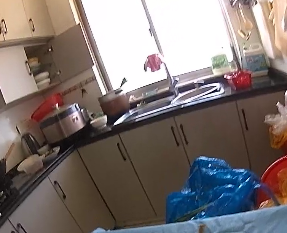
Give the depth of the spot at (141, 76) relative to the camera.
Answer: 200 centimeters
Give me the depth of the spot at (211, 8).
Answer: 170 centimeters
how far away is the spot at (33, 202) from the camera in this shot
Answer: 110 centimeters
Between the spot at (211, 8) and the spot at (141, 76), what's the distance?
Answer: 82 centimeters
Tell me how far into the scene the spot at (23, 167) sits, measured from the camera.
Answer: 140 centimeters
